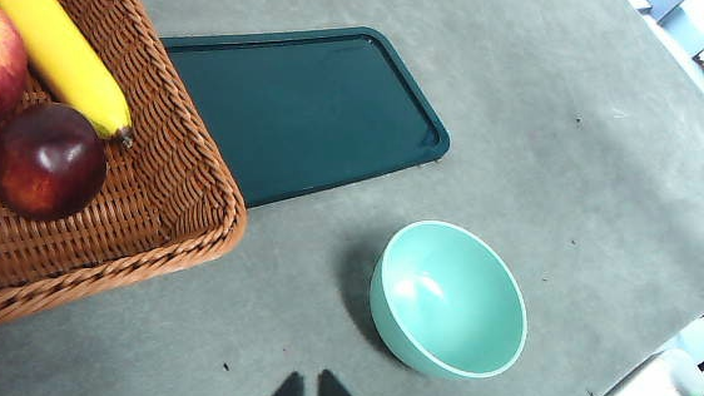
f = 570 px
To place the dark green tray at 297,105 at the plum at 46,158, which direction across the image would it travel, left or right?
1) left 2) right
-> 1) left
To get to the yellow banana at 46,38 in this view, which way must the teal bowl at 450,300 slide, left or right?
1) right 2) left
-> 2) left
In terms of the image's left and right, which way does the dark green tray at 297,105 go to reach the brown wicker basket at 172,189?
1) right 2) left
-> 2) left
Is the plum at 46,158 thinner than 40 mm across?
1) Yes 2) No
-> 2) No
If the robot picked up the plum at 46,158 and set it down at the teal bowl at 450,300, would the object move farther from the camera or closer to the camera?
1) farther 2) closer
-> 1) farther
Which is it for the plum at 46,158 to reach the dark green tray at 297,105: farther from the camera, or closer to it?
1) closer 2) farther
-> 2) farther
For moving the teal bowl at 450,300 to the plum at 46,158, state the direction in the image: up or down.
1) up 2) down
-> 1) up
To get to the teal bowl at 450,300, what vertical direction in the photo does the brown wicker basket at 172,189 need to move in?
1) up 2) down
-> 2) down
